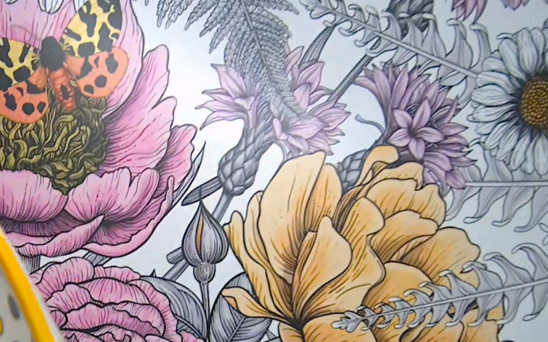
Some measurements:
### If I'm looking through this camera, how far away is the point at (128, 197)?
17.7 inches

### If I'm looking through this camera, how far away is the point at (44, 231)?
16.7 inches

### If I'm looking through this camera, how far away is the point at (135, 310)?
17.9 inches

### If I'm looking through this camera, how far away is the point at (25, 25)?
16.4 inches

### If I'm looking through this camera, how far away is the point at (525, 4)?
21.9 inches

### If I'm looking through this camera, how far away is the point at (532, 193)?
22.4 inches

### The point at (94, 145) — depth?
17.3 inches

